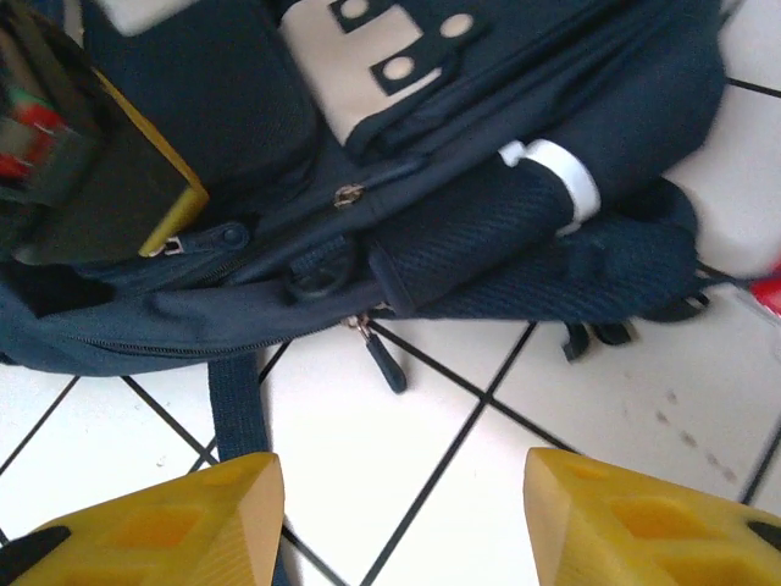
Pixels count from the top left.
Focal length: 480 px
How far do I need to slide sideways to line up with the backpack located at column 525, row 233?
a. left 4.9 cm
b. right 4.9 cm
b. right 4.9 cm
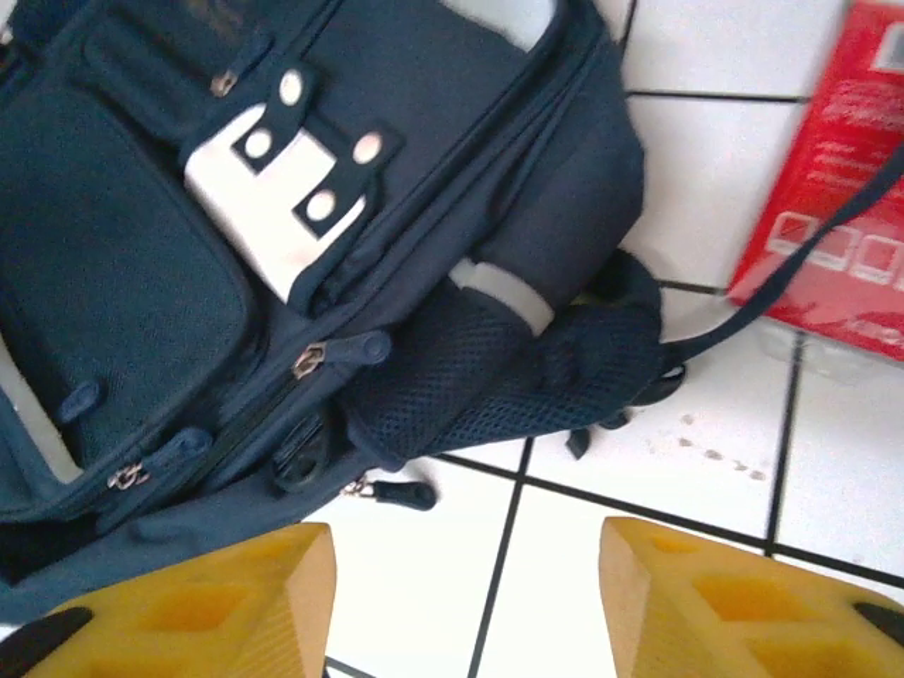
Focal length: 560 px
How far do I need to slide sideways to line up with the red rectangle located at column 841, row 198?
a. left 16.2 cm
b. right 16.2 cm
b. right 16.2 cm
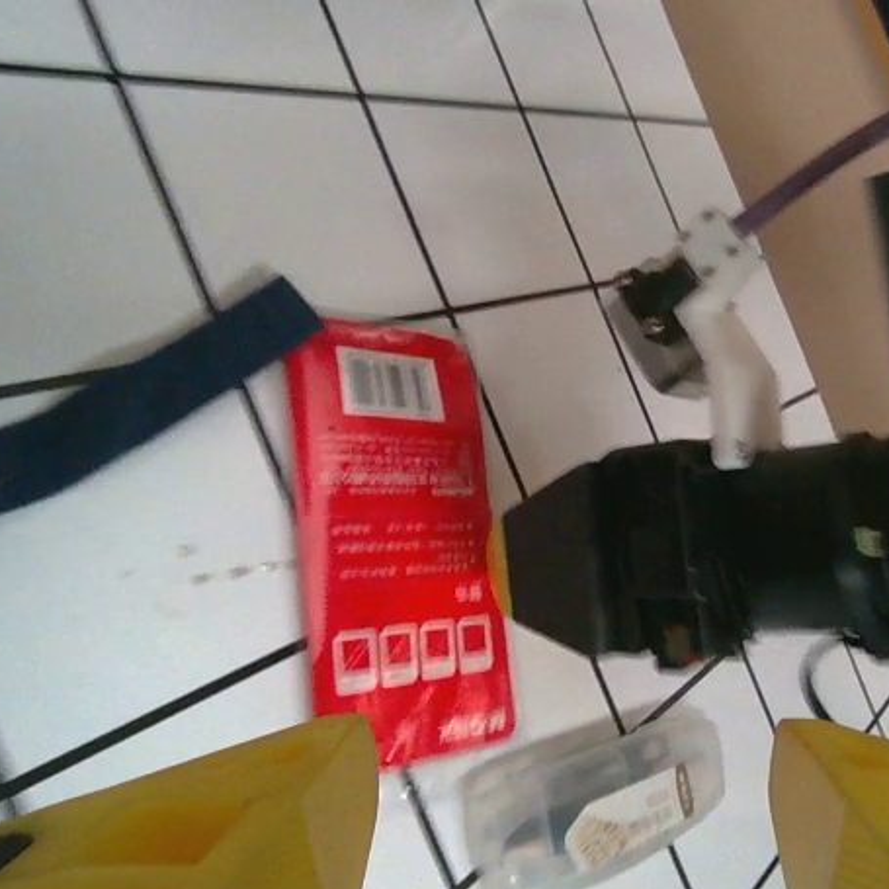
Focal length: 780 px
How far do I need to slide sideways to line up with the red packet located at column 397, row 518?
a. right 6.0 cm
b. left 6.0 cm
b. left 6.0 cm
